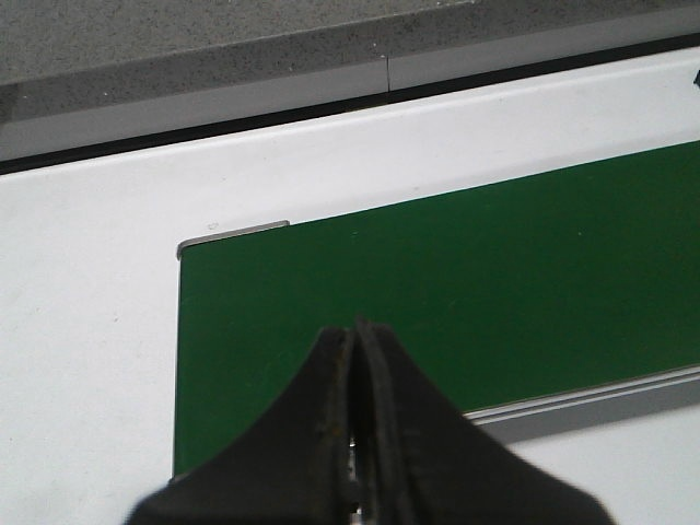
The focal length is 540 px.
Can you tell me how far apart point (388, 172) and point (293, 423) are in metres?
0.42

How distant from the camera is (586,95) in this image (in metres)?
0.51

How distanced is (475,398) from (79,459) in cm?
26.5

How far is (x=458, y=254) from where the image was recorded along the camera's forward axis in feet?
1.13

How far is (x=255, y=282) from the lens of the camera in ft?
1.15

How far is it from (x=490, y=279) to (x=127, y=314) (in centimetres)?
28.0

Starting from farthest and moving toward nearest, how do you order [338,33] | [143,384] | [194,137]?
[194,137], [338,33], [143,384]

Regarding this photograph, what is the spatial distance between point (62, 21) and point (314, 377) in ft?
1.81

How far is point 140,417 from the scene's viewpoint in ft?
1.23

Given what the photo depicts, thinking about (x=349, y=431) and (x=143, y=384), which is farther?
(x=143, y=384)

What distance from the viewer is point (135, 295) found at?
1.430 ft

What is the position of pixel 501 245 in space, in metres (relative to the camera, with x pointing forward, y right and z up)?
(0.343, 0.096, -0.003)

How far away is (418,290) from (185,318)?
14.7 centimetres

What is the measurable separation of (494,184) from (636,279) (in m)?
0.11

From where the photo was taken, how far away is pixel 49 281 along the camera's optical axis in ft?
1.49

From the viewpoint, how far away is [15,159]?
541 millimetres

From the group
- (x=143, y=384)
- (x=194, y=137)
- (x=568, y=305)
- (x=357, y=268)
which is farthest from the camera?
(x=194, y=137)

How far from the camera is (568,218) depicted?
350mm

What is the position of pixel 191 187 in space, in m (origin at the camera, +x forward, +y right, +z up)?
(0.501, -0.147, 0.049)

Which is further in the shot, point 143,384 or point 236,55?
point 236,55

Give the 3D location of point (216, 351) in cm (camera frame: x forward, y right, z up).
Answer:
(32.4, -8.1, -6.7)

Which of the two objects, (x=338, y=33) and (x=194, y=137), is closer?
(x=338, y=33)

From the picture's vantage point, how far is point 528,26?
0.49m
